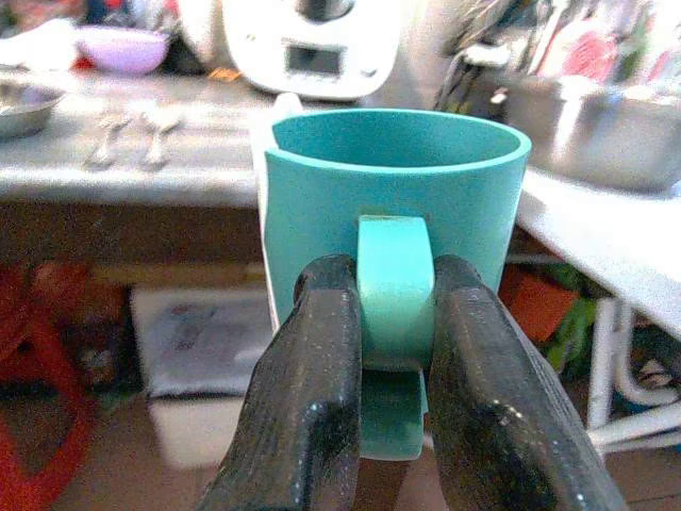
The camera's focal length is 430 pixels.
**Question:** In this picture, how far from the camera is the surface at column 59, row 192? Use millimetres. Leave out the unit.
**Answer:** 340

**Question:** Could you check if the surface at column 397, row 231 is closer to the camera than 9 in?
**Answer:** yes

